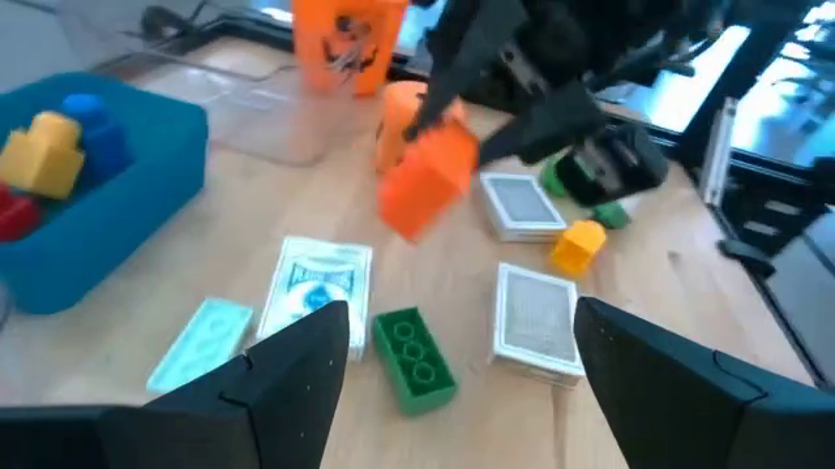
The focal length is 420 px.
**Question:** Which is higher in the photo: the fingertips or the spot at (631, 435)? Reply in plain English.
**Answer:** In the photo, the fingertips appear higher than the spot at (631, 435).

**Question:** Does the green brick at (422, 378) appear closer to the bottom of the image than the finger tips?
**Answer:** Yes.

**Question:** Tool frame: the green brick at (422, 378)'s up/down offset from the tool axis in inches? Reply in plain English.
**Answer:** That's 4.5 inches down, gripper frame.

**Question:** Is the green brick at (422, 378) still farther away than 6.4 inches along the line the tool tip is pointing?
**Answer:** no

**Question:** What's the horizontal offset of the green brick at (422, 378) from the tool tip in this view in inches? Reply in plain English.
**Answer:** Roughly 0.4 inches left.

